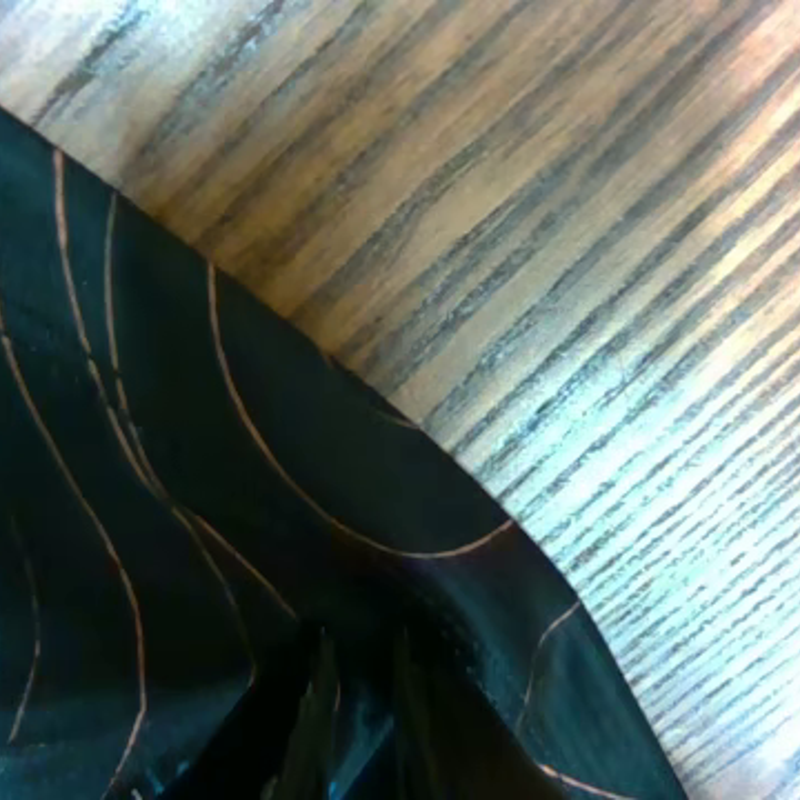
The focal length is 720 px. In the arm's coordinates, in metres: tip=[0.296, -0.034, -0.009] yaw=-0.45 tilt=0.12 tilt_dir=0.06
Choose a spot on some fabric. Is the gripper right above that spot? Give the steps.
Fabric: pixel (34, 481)
Spot straight below the gripper: (358, 658)
Offset right in the image ≈ -0.039 m
Offset up in the image ≈ 0.027 m
Image right, in the arm's axes = (cos(yaw), sin(yaw)) = (cos(-0.45), sin(-0.45)) = (0.900, -0.435)
Image up, in the arm's axes = (-sin(yaw), cos(yaw)) = (0.435, 0.900)
Move = offset right × image right + offset up × image up = -0.039 × (0.900, -0.435) + 0.027 × (0.435, 0.900) = (-0.023, 0.041) m
New position = tip + move = (0.296, -0.034) + (-0.023, 0.041) = (0.273, 0.007) m
Length of the move = √((-0.023)² + 0.041²) = 0.047 m
Lined up (within 0.02 m)? 0.047 ≥ 0.02, so no
